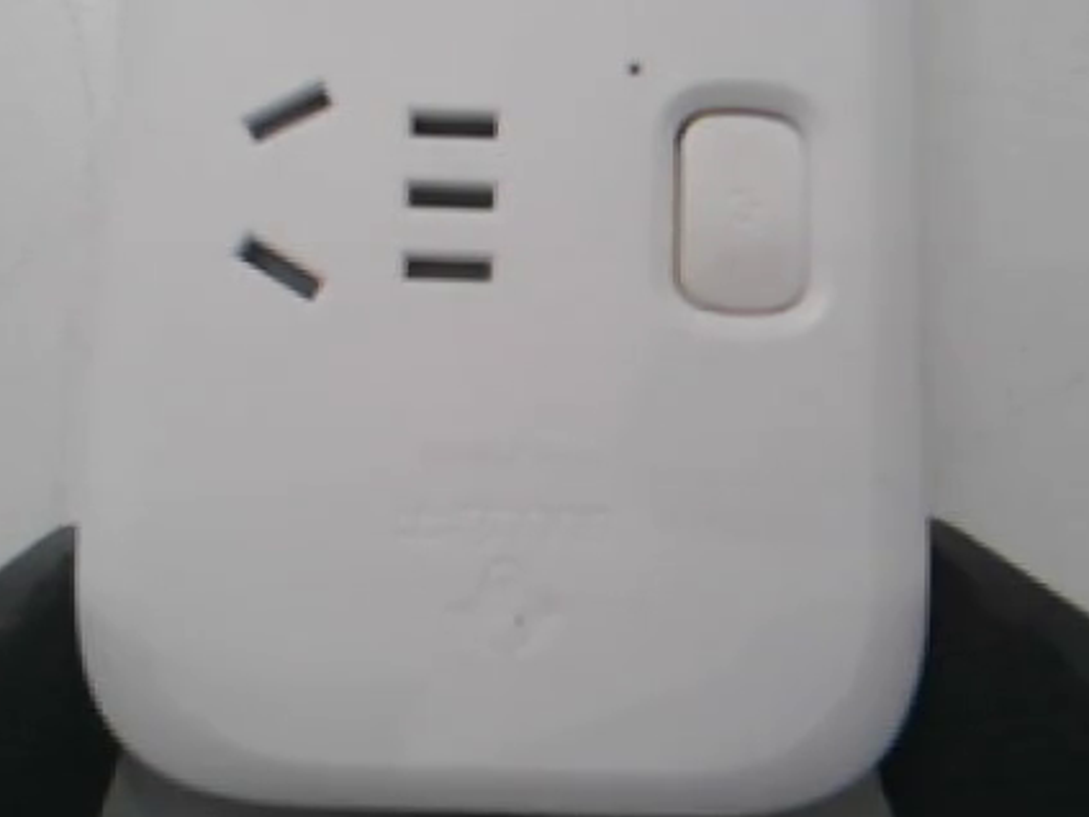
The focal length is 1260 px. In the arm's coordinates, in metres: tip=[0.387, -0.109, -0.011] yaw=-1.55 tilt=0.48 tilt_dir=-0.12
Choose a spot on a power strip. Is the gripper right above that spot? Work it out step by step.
Power strip: pixel (507, 412)
Spot straight below the gripper: (506, 665)
Gap right in the picture ≈ -0.002 m
Gap up in the picture ≈ 0.023 m
Picture right, in the arm's axes = (cos(yaw), sin(yaw)) = (cos(-1.55), sin(-1.55)) = (0.021, -1.000)
Picture up, in the arm's axes = (-sin(yaw), cos(yaw)) = (1.000, 0.021)
Move = gap right × picture right + gap up × picture up = -0.002 × (0.021, -1.000) + 0.023 × (1.000, 0.021) = (0.023, 0.002) m
Goal = tip + move = (0.387, -0.109) + (0.023, 0.002) = (0.410, -0.107) m
Length of the move = √(0.023² + 0.002²) = 0.023 m
Lined up (within 0.02 m)? 0.023 ≥ 0.02, so no
